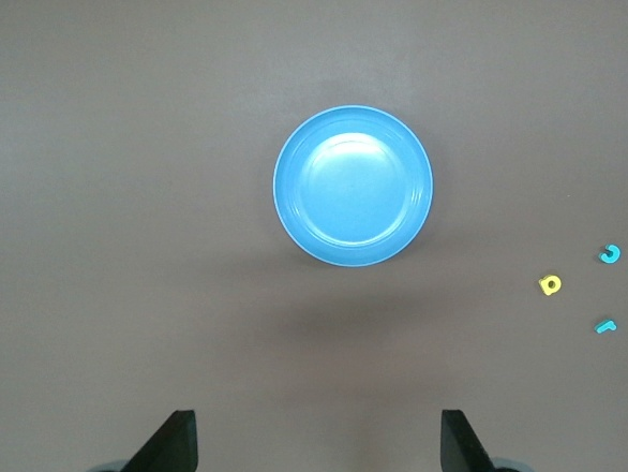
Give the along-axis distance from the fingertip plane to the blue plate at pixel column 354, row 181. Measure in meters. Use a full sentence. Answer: Measured along the approach axis, the fingertips are short of the blue plate at pixel column 354, row 181 by 0.380 m.
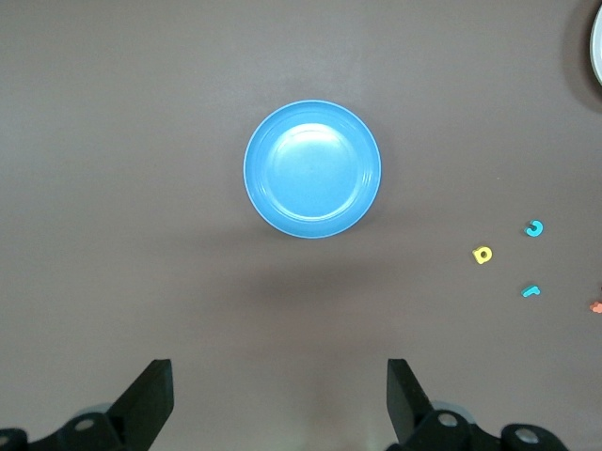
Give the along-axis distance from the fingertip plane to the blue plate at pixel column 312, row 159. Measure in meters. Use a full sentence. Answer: Measured along the approach axis, the fingertips are short of the blue plate at pixel column 312, row 159 by 0.388 m.
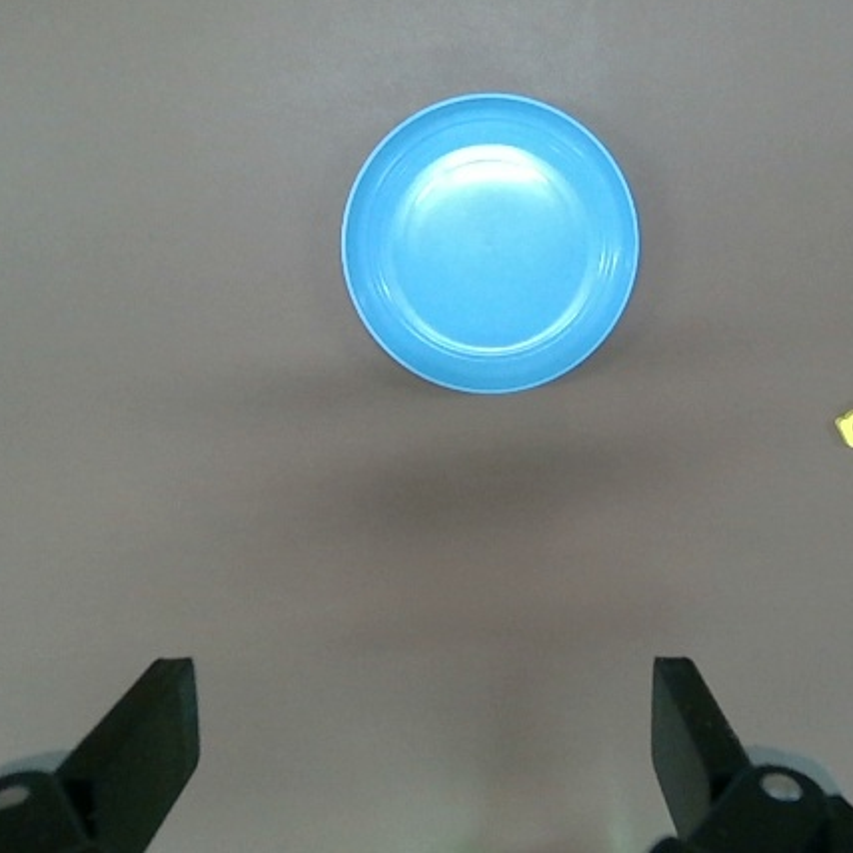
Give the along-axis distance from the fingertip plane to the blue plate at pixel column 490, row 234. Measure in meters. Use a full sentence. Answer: Measured along the approach axis, the fingertips are short of the blue plate at pixel column 490, row 234 by 0.381 m.
